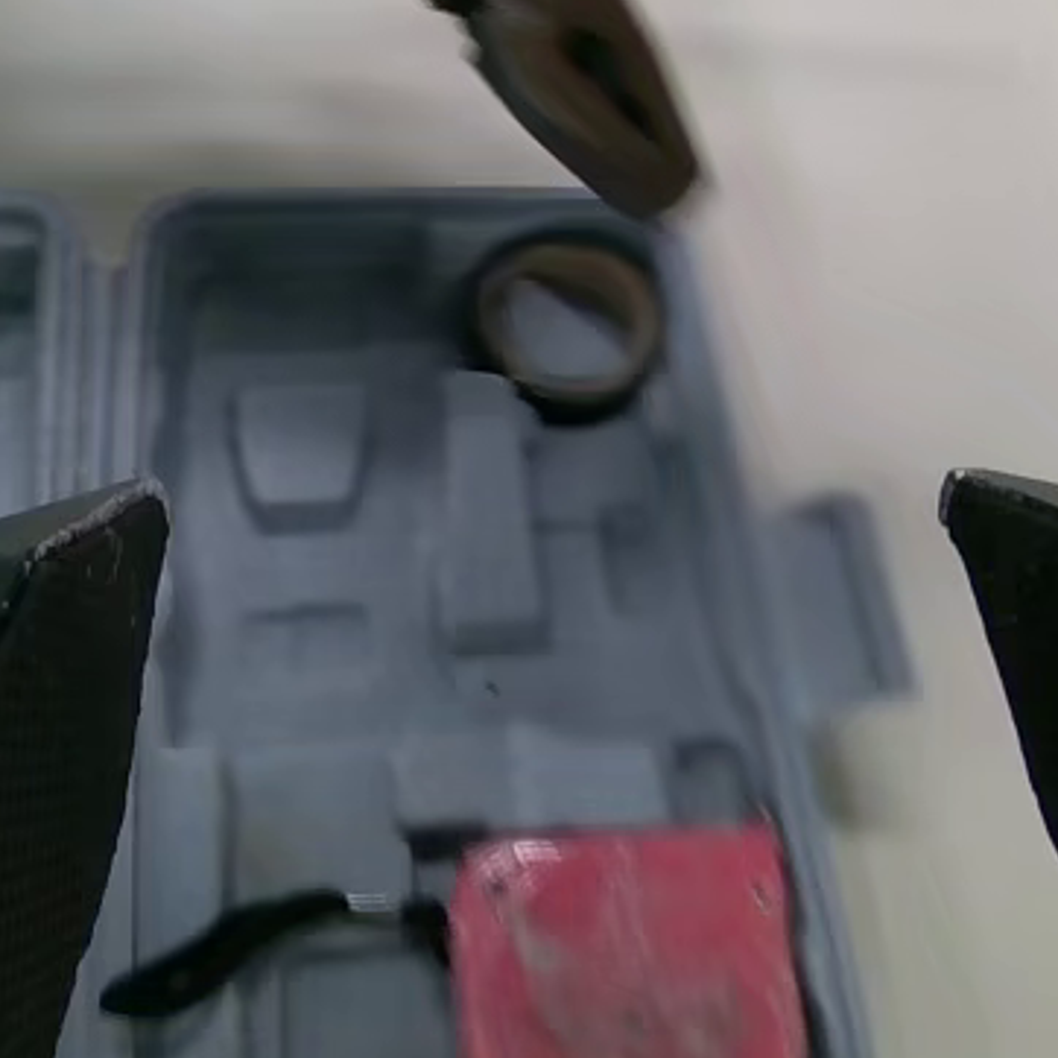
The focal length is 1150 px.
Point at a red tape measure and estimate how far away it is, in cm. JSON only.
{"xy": [615, 1006], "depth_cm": 18.0}
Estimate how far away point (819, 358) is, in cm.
26.1
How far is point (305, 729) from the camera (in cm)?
20.4
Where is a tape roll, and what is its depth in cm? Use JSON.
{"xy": [574, 317], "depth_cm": 24.8}
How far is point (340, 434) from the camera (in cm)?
23.0
